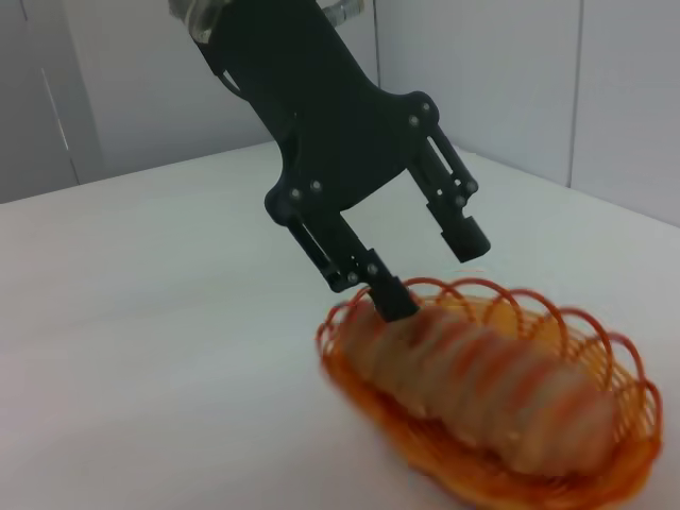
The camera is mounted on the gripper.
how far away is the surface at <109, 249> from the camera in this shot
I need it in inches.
Roughly 25.9 inches.

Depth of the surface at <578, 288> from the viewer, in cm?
Its depth is about 48.7 centimeters.

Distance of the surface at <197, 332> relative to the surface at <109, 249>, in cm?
Roughly 22.1 centimeters.

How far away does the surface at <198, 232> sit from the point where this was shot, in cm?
Depth: 67.5 centimeters.

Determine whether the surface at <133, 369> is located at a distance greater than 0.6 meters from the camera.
No

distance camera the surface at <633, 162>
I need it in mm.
About 580 millimeters.

